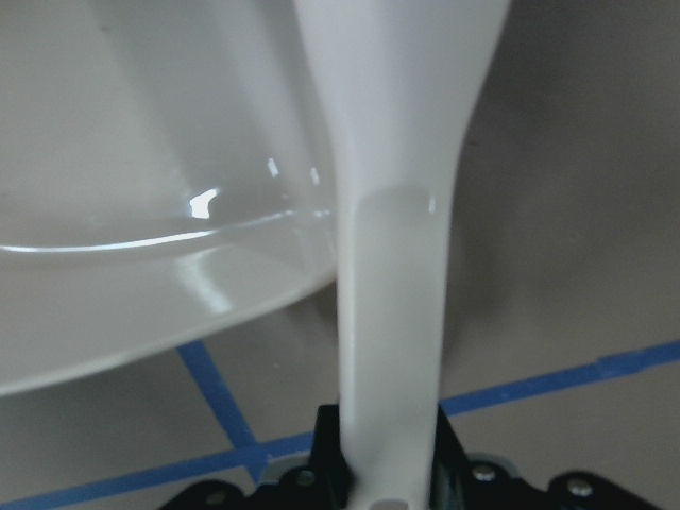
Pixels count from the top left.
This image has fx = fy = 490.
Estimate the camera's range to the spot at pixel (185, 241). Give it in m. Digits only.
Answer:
0.159
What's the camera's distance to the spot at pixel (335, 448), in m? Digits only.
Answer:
0.129
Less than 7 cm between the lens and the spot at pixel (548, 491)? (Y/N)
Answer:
N.
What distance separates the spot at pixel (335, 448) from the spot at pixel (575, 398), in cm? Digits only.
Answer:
10.6
